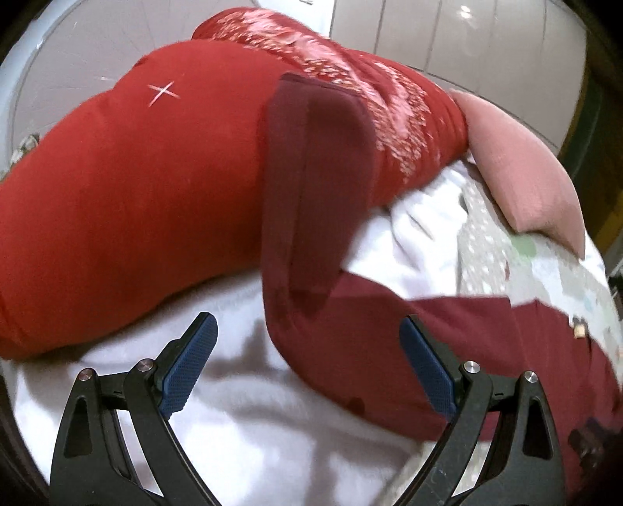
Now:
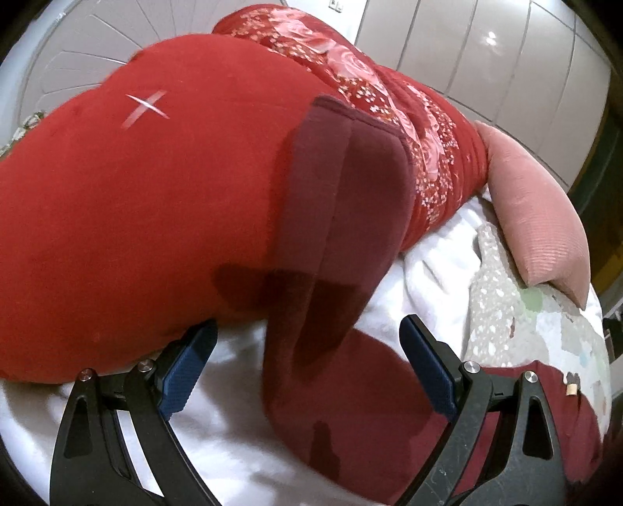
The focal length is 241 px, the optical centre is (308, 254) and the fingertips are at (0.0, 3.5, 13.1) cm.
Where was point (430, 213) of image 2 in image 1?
[404, 166]
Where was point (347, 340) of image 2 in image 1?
[341, 281]
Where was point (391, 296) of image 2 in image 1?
[380, 244]
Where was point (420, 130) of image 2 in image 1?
[386, 97]
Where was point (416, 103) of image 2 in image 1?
[382, 75]
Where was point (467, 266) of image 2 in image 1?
[454, 218]
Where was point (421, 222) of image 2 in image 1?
[394, 173]
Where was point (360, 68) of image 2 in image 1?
[324, 51]
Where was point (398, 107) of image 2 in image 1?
[362, 79]
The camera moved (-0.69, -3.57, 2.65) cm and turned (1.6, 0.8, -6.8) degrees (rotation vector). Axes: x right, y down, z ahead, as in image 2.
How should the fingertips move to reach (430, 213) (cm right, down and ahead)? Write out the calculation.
Match in image 1: (404, 166)
Lens distortion: too large to triangulate
Estimated depth ~ 20.5 cm
Right of the camera ~ 11.5 cm
Down from the camera ~ -3.8 cm
From the fingertips = (right, down, depth) - fingertips = (11.5, -3.8, 20.5) - (0.0, 3.5, 13.1) = (11.5, -7.3, 7.4) cm
If I closed now, would that point be between the fingertips? no
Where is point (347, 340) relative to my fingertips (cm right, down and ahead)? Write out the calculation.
Match in image 1: (341, 281)
Lens distortion: too large to triangulate
Estimated depth ~ 17.9 cm
Right of the camera ~ 3.1 cm
Down from the camera ~ 6.8 cm
From the fingertips = (right, down, depth) - fingertips = (3.1, 6.8, 17.9) - (0.0, 3.5, 13.1) = (3.1, 3.3, 4.8) cm
If I closed now, would that point be between the fingertips? no
